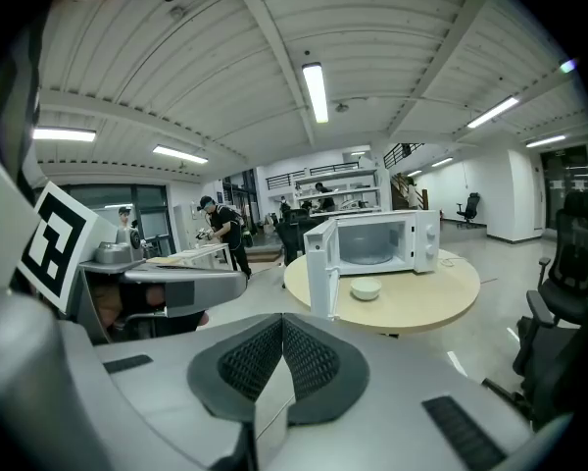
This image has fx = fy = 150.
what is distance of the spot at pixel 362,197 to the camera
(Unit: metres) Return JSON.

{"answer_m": 3.728}

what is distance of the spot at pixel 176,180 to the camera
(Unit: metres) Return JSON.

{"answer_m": 3.577}

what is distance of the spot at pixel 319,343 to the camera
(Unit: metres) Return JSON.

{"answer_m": 0.065}

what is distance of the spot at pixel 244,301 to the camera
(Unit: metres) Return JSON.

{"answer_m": 1.904}

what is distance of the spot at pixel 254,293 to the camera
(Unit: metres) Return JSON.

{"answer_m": 2.107}

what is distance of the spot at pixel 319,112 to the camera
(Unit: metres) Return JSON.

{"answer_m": 1.880}

